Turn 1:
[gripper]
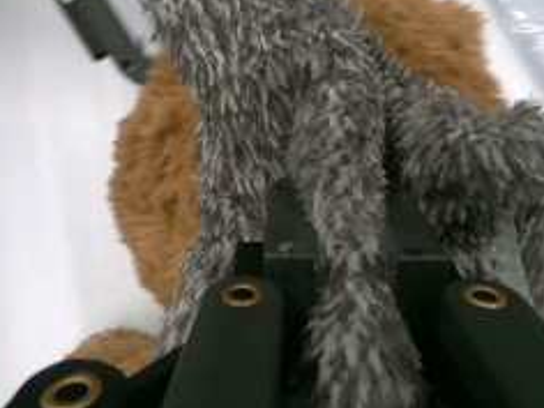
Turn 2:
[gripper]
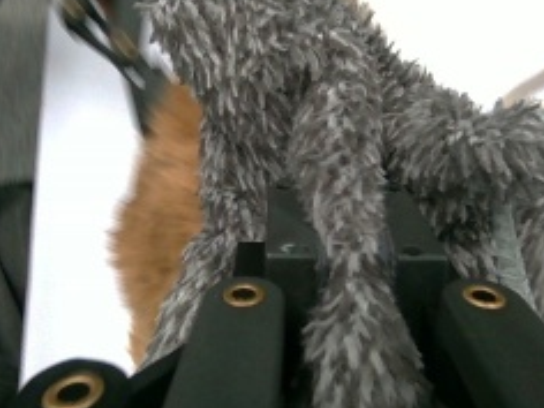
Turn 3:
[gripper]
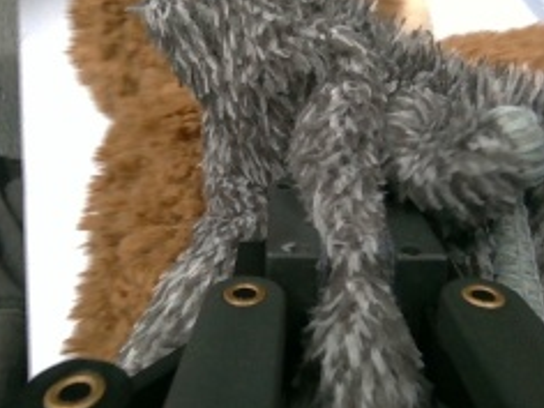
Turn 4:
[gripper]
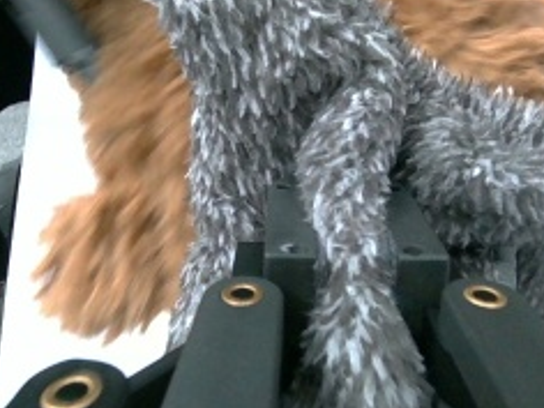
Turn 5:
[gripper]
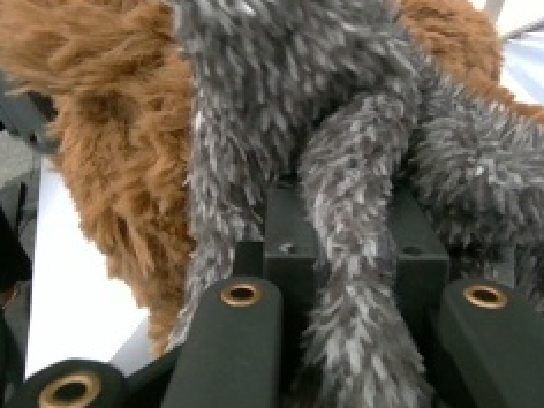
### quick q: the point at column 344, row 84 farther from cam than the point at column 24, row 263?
No

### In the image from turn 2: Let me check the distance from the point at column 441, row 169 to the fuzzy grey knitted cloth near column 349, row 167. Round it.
distance from the point at column 441, row 169 to the fuzzy grey knitted cloth near column 349, row 167 is roughly 2 cm

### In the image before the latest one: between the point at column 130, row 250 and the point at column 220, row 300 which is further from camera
Of the point at column 130, row 250 and the point at column 220, row 300, the camera is farther from the point at column 130, row 250.

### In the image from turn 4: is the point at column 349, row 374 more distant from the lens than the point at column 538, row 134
No

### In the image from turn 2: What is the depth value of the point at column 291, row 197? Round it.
In camera coordinates, the point at column 291, row 197 has a depth of 10 cm.

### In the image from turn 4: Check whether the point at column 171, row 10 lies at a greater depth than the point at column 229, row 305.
Yes

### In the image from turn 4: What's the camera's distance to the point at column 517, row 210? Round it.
The distance between the lens and the point at column 517, row 210 is 9 cm.

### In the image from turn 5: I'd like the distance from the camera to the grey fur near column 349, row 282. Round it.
Measured from the camera, the grey fur near column 349, row 282 is 7 cm away.

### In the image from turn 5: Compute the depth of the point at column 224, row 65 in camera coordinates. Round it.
The camera depth at the point at column 224, row 65 is 9 cm.

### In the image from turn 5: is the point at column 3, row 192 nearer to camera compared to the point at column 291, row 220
No

